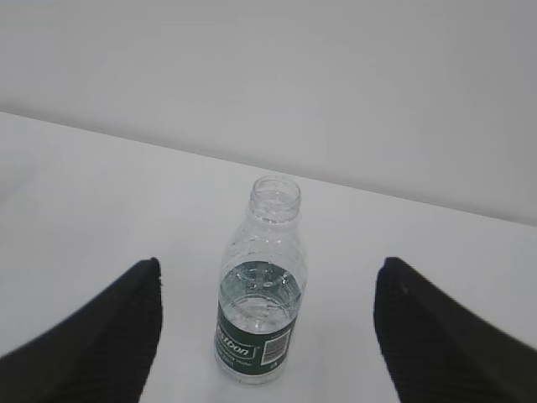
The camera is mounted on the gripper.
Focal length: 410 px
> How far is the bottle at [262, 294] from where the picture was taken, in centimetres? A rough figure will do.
26 cm.
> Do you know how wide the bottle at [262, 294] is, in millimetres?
59 mm.
